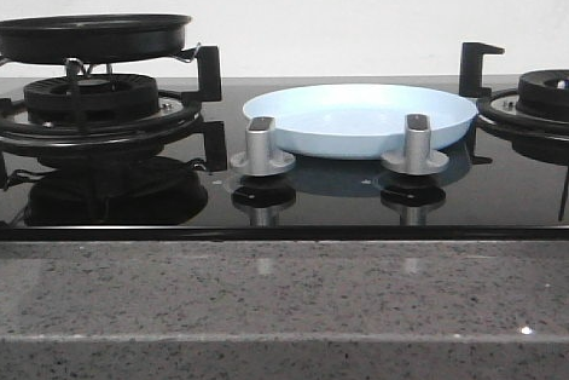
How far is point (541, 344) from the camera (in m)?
0.234
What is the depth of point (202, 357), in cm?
23.8
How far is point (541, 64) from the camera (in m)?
0.777
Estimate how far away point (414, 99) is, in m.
0.535
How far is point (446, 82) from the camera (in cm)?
78.3
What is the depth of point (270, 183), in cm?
36.6
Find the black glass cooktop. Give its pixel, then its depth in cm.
(493, 186), 83.5 cm
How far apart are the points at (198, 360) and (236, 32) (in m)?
0.621
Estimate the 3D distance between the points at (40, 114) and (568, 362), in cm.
44.2
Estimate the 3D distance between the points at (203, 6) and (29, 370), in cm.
62.7
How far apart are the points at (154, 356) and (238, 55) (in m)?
0.616
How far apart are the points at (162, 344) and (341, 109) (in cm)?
36.9
